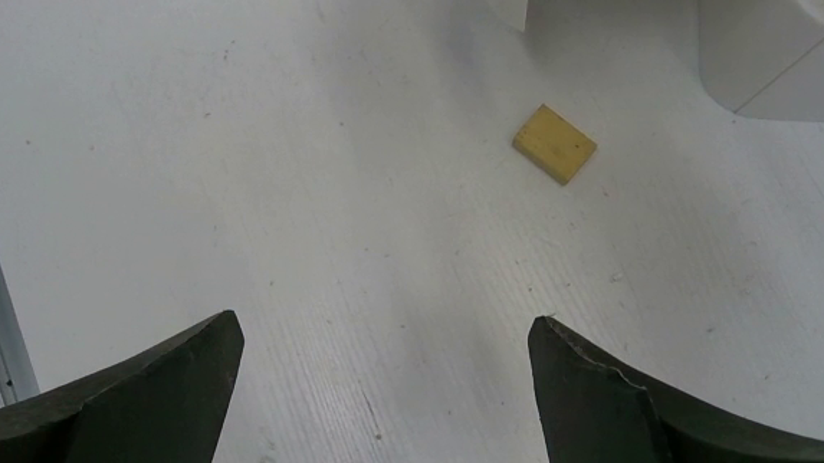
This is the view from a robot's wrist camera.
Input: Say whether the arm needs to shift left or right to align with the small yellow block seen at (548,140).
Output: right
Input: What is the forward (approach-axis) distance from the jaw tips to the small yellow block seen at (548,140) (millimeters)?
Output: approx. 127 millimeters
